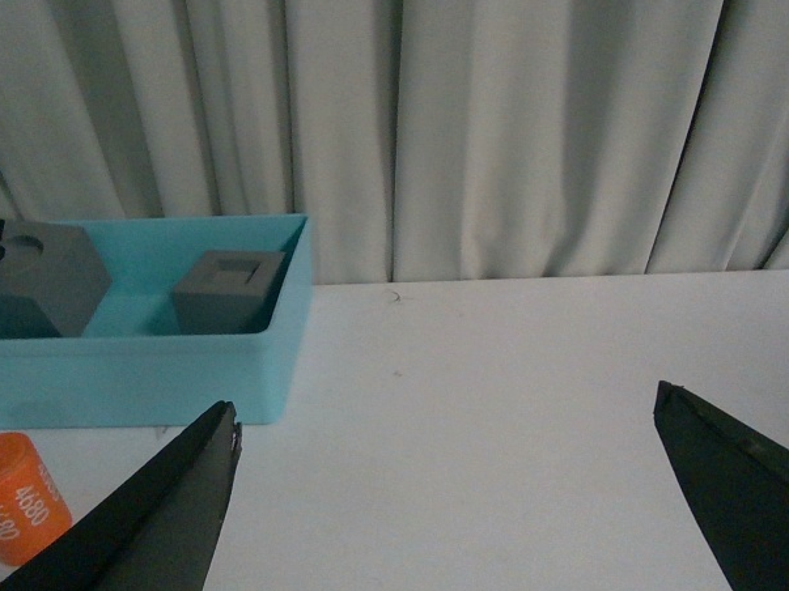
Should the end effector go left or right so it's aligned with the matte gray cube near (220, 298)?
A: right B: left
Answer: B
Calculate the gripper-frame translation, excluding approach, that aligns the gripper with the orange cylinder.
A: right: 23.9 cm, down: 20.6 cm B: left: 23.9 cm, up: 20.6 cm C: right: 23.9 cm, up: 20.6 cm D: left: 23.9 cm, down: 20.6 cm
Answer: D
State whether the blue box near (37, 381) appears left or right of the gripper.
A: right B: left
Answer: B
